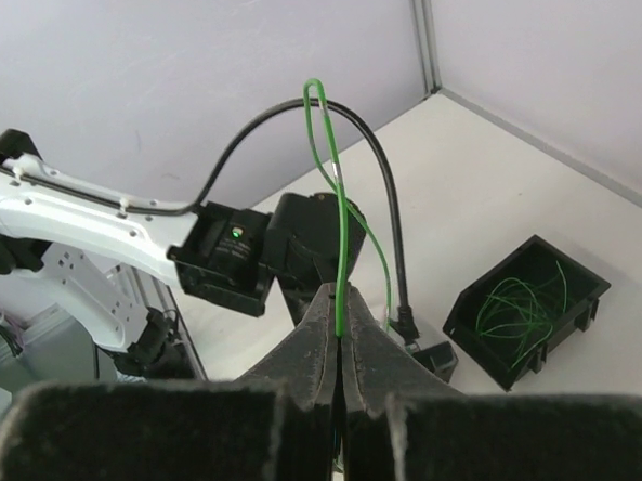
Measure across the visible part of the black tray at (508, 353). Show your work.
Real size ≈ 18.4 cm
Edge pixels: (471, 357), (577, 263)
Size in the image = √((577 - 471)² + (357 - 263)²) = 142 px
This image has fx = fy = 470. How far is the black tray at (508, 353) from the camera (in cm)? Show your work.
Distance from the camera = focal length · real size / size in the image = 470 · 18.4 / 142 = 60.9 cm
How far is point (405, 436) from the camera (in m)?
0.032
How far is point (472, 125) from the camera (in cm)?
94.8
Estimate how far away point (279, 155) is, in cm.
100.3
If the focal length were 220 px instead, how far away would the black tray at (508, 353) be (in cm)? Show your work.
Distance from the camera = focal length · real size / size in the image = 220 · 18.4 / 142 = 28.5 cm
